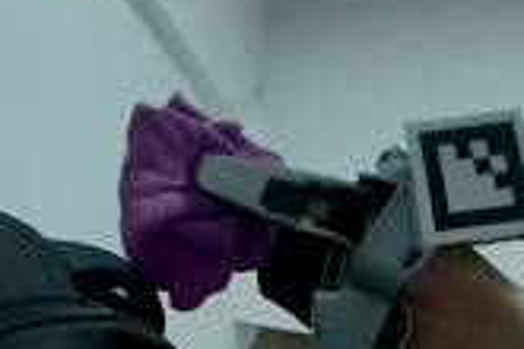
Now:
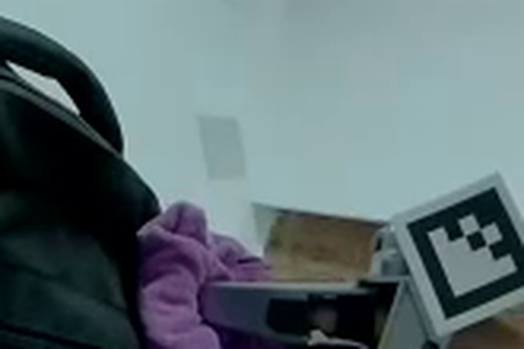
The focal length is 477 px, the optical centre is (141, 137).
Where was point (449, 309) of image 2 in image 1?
moved
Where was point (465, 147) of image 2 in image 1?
hidden
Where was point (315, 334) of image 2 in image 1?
moved
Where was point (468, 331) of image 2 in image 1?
moved
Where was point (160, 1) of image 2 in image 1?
hidden
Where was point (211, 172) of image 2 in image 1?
hidden
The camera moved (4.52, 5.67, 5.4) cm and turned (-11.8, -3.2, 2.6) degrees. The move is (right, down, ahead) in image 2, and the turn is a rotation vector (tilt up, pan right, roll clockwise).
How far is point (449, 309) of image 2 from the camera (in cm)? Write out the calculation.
In image 1: it moved, so can't triangulate
Depth ≈ 19.8 cm
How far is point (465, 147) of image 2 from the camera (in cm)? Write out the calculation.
In image 1: hidden, so can't triangulate
Depth ≈ 126.4 cm
